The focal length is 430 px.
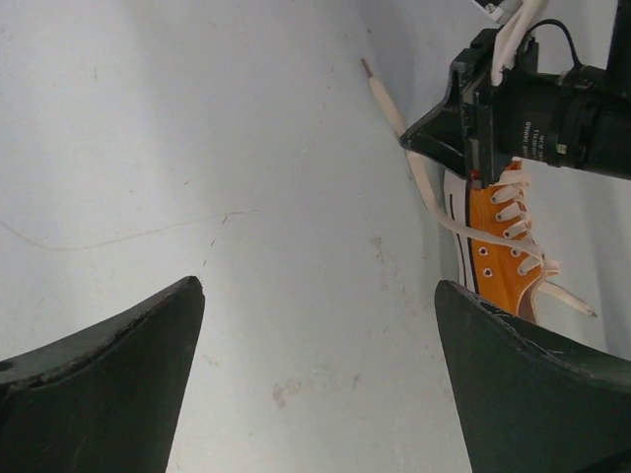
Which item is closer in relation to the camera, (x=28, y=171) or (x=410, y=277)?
(x=28, y=171)

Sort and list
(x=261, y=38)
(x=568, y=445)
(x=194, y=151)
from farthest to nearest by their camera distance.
1. (x=261, y=38)
2. (x=194, y=151)
3. (x=568, y=445)

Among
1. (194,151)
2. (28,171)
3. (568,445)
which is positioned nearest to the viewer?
(568,445)

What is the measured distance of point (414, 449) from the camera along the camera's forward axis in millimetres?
395

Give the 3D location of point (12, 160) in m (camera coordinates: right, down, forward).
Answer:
(-0.185, -0.047, 0.259)

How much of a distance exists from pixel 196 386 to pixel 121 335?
23.3 cm

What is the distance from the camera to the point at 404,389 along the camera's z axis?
15.38 inches

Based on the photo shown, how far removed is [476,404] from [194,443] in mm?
258

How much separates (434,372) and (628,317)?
1.136 feet

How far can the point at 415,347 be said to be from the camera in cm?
39.7

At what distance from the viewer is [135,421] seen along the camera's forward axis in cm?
9.8

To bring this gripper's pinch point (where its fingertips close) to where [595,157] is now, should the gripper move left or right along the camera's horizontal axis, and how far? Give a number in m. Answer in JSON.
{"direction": "right", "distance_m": 0.170}

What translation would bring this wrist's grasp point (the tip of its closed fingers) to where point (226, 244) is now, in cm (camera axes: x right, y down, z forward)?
(-6.6, -1.2, 16.8)

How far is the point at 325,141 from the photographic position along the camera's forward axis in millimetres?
356

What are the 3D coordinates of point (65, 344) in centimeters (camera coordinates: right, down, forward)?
(-5.2, 2.3, 8.9)

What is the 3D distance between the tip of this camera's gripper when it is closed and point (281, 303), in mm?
192

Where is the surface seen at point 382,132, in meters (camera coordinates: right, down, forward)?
(0.060, -0.094, 0.381)

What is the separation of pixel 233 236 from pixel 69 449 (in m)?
0.250

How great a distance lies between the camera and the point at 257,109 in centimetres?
32.9

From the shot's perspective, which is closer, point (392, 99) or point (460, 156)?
point (460, 156)

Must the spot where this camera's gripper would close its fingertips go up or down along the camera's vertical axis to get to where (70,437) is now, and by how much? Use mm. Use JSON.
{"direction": "down", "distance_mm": 17}

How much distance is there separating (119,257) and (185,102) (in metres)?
0.118

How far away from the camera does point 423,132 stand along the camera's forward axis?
35.6cm

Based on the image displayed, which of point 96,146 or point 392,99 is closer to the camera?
point 96,146

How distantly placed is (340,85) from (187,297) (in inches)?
10.98

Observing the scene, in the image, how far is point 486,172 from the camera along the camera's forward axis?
0.308 m

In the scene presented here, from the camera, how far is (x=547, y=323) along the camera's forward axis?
0.485 meters
